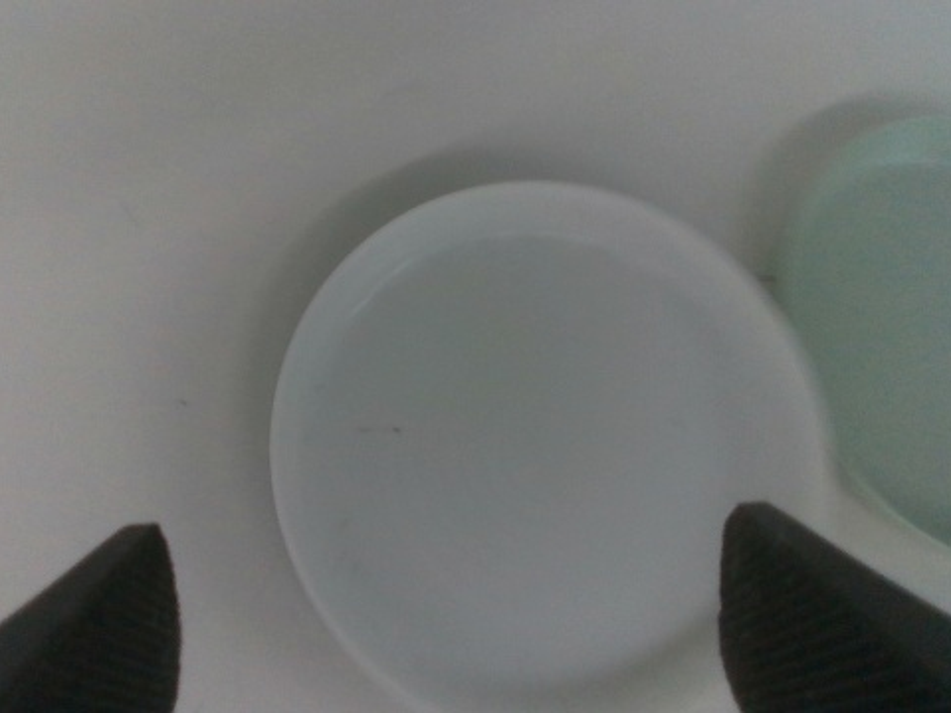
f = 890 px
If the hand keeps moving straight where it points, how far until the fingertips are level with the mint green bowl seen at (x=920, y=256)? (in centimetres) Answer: Approx. 26.4 cm.
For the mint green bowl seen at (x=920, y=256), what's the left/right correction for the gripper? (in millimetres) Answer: Right: 204 mm.
